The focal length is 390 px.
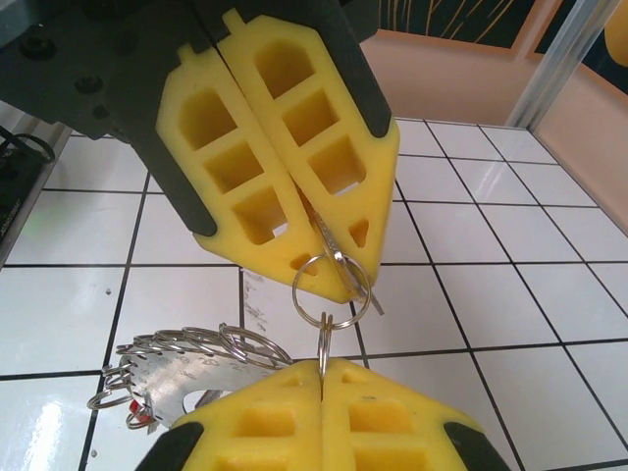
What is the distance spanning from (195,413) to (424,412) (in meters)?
0.040

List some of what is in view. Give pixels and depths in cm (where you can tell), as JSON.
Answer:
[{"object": "flat grey keyring", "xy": [175, 382]}, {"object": "silver key", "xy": [335, 242], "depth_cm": 8.7}, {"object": "small split ring", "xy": [332, 290]}]

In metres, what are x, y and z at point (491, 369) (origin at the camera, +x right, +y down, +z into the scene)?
(0.154, 0.113, 0.335)

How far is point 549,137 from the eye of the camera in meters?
0.686

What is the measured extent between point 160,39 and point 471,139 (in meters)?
0.619

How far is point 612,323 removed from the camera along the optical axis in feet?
1.297

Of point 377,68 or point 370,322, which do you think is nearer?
point 370,322

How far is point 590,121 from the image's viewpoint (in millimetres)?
609

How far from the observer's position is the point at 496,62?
25.37 inches

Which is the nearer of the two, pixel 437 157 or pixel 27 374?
pixel 27 374

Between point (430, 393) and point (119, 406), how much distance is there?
0.233 metres

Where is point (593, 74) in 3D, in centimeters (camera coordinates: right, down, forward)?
(44.0, -26.1, 60.4)

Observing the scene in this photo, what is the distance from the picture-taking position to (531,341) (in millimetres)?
362

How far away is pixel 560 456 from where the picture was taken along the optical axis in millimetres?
293

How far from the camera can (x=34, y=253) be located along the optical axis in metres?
0.338

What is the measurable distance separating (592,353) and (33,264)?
0.514 m

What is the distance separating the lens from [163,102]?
82 millimetres

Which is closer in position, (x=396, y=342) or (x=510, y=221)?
(x=396, y=342)
